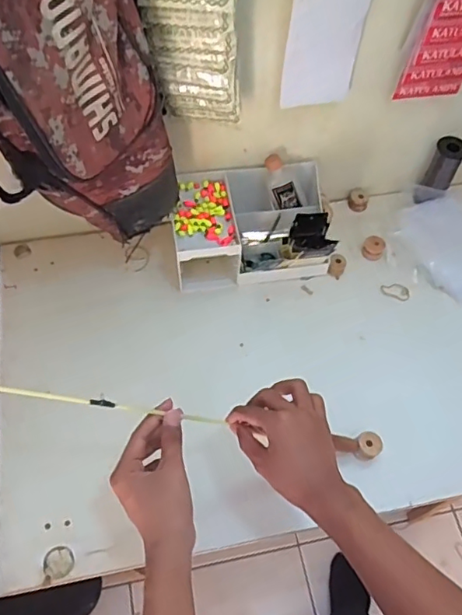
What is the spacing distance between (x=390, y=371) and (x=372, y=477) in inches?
6.04

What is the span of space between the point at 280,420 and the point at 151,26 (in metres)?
0.422

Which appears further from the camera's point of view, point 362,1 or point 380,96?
point 380,96

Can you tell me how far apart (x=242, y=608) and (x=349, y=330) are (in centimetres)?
76.2

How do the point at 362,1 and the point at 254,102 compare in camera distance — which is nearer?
the point at 362,1

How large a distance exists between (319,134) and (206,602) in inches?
39.32

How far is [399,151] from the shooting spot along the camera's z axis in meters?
0.845

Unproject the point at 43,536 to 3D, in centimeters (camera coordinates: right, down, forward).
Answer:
(-21.9, 26.8, 64.2)

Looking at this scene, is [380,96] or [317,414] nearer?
[317,414]

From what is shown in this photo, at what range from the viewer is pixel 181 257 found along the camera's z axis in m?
0.752

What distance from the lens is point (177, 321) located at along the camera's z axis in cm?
79.6

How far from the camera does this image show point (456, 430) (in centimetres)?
73.1

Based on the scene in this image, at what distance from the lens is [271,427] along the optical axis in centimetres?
52.7

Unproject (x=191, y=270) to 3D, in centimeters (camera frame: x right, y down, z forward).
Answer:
(-5.9, -5.5, 82.4)

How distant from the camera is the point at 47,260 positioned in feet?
2.781

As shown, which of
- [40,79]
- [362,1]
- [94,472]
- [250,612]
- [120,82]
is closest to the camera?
[40,79]

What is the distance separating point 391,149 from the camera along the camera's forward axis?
2.758 feet

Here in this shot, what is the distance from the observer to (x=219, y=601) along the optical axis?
1.199 meters

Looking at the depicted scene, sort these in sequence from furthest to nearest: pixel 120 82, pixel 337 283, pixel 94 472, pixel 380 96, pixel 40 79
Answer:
pixel 337 283, pixel 380 96, pixel 94 472, pixel 120 82, pixel 40 79

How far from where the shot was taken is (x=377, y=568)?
0.431m

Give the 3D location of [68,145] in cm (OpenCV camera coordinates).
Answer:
(-15.4, -15.3, 52.2)

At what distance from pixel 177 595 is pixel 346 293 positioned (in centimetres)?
51.2

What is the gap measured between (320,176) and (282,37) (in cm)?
26.6
